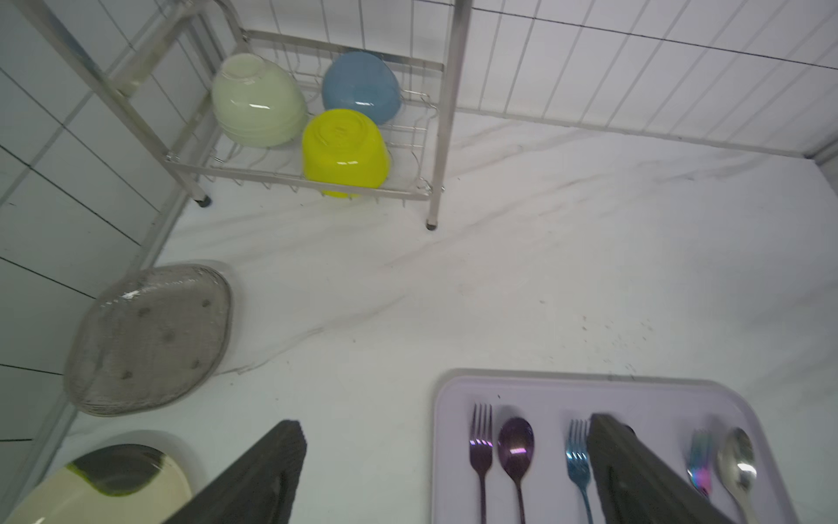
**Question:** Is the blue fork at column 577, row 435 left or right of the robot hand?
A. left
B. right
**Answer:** B

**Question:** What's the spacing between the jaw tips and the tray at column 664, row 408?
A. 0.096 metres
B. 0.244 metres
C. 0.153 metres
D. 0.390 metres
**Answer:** D

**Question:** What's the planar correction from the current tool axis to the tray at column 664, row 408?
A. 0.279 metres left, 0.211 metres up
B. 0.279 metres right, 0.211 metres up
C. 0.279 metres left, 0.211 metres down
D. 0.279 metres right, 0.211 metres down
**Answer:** D

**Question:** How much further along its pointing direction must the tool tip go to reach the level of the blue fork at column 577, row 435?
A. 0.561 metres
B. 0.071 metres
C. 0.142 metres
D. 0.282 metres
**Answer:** C

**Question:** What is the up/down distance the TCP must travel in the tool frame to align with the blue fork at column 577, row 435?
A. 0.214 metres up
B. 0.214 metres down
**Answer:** B

